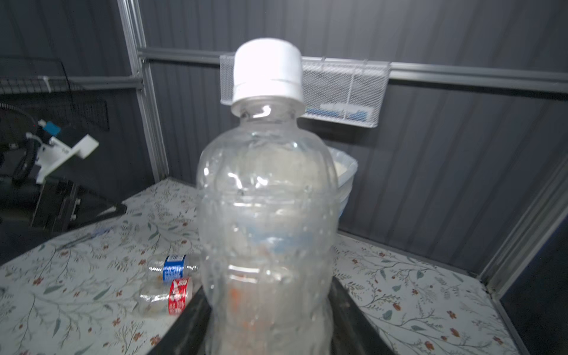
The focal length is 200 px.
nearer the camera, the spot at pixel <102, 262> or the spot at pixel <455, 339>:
The spot at pixel <455, 339>.
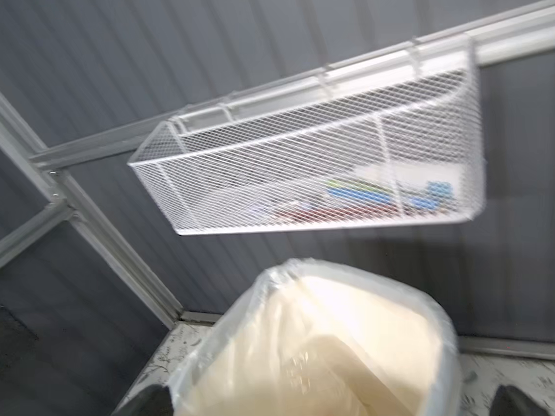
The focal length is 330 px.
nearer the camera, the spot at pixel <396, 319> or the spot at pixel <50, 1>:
The spot at pixel <396, 319>.
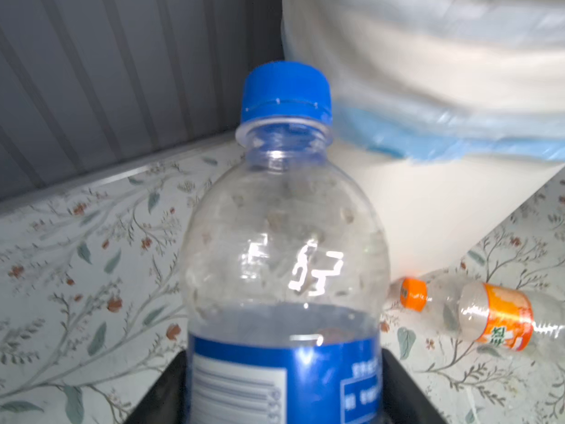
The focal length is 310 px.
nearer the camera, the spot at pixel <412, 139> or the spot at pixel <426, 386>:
The spot at pixel <412, 139>.
